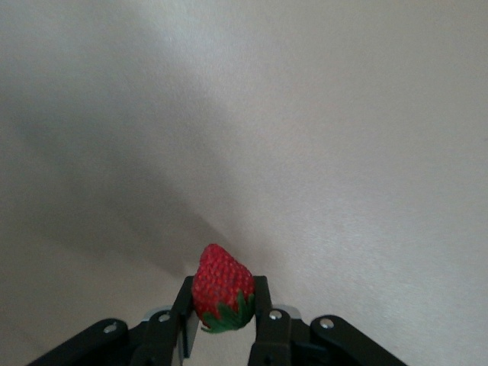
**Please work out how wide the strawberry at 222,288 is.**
Approximately 2.9 centimetres

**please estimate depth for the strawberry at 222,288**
Approximately 13.1 centimetres

